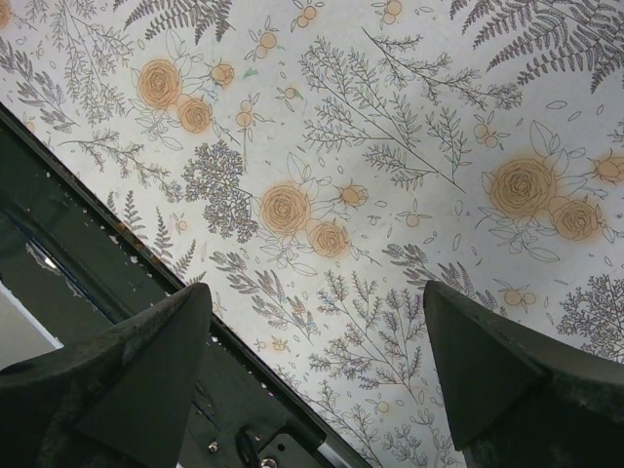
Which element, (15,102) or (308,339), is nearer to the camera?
(308,339)

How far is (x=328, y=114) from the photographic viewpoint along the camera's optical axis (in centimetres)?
31.4

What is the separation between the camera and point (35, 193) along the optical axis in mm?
390

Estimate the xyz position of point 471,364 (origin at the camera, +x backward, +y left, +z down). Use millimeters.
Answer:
(-103, -39, 32)

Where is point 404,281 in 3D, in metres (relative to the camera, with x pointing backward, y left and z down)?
(-0.314, -0.069, 0.035)

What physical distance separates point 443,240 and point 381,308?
69mm

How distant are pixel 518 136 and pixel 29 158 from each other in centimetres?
41.1

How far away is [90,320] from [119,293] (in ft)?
0.132

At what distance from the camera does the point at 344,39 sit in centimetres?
30.5

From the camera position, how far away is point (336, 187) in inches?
12.57

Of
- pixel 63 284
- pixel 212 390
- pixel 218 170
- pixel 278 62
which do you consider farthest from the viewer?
pixel 63 284

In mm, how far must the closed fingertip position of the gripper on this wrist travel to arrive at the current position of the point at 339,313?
186

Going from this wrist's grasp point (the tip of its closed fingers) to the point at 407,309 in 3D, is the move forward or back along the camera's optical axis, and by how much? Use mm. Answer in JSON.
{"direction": "forward", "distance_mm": 166}

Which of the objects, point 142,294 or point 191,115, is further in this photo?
point 142,294

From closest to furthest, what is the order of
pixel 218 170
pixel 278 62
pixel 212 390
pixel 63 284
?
pixel 278 62
pixel 218 170
pixel 212 390
pixel 63 284

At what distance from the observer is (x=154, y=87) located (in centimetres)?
34.8

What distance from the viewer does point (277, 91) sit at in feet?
1.057

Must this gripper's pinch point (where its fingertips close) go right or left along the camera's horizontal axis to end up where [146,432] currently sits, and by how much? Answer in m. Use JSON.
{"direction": "left", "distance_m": 0.039}

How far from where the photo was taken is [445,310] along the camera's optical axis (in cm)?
12.5

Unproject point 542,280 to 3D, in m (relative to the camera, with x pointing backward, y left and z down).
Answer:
(-0.289, -0.161, 0.032)

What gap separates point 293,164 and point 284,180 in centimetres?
1.5

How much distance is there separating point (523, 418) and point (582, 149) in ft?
0.847

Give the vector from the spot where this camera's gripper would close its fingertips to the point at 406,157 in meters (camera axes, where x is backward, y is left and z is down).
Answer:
(-0.155, -0.066, -0.075)

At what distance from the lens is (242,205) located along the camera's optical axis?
13.38 inches

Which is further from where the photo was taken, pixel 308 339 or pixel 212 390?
pixel 212 390

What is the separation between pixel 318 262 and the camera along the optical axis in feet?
1.080

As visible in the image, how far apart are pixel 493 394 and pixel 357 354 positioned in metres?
0.247
